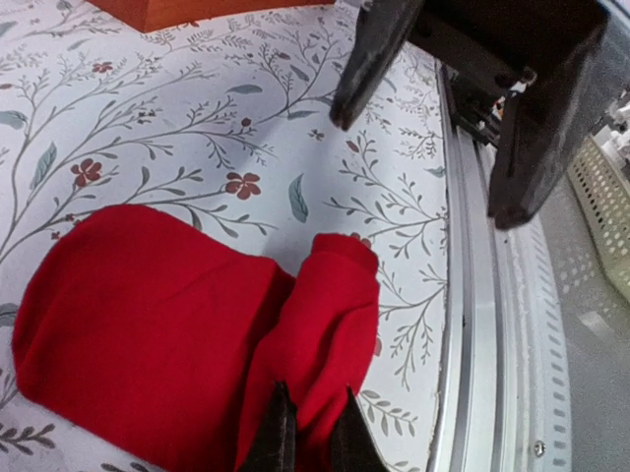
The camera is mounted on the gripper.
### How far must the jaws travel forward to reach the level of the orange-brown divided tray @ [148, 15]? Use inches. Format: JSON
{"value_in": 6.7}

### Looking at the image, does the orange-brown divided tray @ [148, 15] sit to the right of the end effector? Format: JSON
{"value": false}

